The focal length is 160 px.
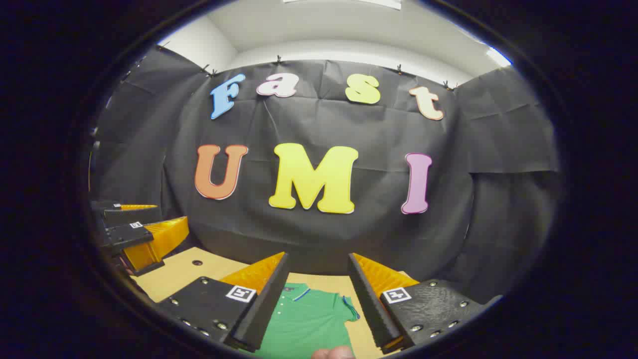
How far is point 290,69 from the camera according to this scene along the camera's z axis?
0.774m

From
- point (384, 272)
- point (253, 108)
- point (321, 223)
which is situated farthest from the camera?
point (253, 108)

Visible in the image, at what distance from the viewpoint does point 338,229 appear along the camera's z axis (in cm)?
63.3

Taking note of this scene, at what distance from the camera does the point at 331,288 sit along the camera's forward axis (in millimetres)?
520

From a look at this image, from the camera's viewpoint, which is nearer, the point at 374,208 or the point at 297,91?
the point at 374,208

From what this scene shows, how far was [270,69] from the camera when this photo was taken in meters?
0.749

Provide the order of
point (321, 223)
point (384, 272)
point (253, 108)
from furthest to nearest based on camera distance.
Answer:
point (253, 108) > point (321, 223) > point (384, 272)

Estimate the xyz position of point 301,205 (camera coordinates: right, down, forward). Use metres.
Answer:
(-0.076, 0.101, 0.651)

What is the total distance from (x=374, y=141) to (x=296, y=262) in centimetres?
71.5

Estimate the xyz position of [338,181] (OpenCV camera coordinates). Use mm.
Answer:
(78, -11, 660)

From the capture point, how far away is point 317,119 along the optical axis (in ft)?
2.332

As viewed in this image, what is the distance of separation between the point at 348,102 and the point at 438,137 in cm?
56.1

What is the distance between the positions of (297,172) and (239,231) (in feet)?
1.332

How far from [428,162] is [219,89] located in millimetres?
1340

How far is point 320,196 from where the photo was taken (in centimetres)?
65.4

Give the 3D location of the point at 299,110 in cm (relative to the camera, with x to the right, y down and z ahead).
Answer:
(-10.0, -41.6, 71.6)

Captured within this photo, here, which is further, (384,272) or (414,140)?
(414,140)

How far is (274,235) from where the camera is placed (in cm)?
63.2

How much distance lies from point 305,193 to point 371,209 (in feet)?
0.946

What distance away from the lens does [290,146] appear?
686 mm

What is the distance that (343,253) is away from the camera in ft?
2.071

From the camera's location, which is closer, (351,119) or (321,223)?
(321,223)

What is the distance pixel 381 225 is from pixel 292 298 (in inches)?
19.38
